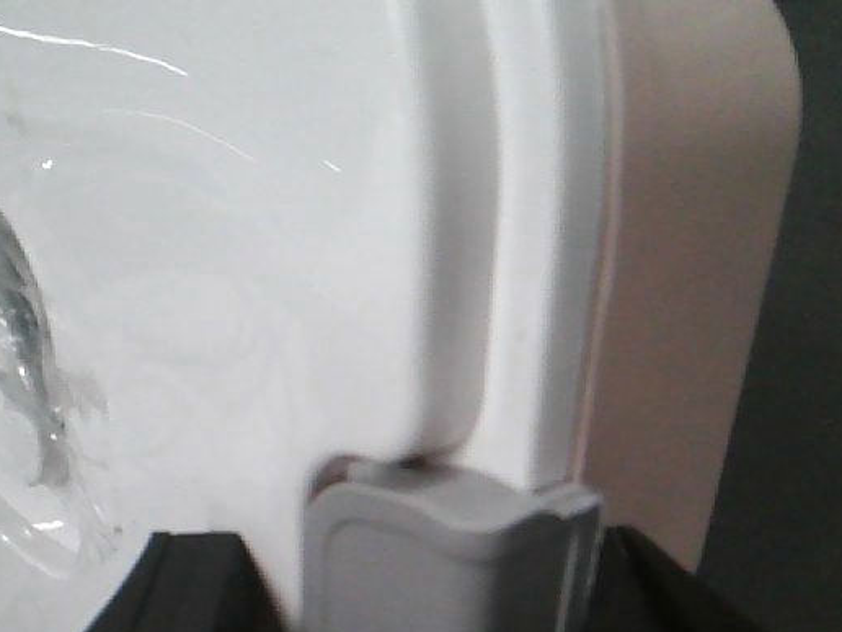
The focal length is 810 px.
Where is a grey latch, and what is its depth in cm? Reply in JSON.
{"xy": [446, 578], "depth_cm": 8.0}
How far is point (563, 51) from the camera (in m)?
0.072
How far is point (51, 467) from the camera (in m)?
0.155
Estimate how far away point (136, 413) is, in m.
0.125
